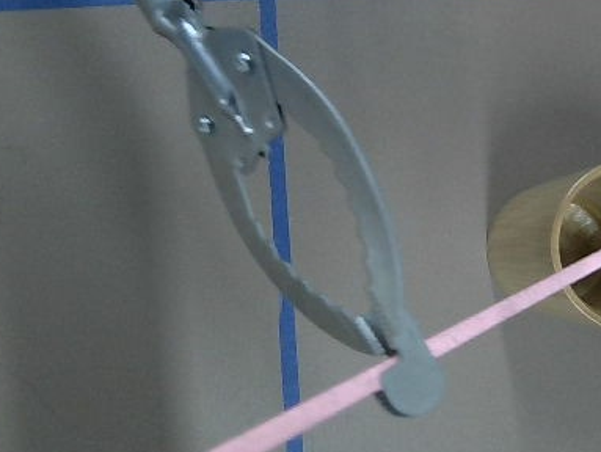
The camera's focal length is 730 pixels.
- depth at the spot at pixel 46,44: 46 centimeters
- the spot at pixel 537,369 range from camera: 44 centimeters
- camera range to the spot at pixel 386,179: 45 centimeters
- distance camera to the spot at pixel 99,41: 45 centimeters
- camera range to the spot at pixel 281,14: 45 centimeters
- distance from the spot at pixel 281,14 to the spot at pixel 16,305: 24 centimeters
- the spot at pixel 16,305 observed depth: 45 centimeters
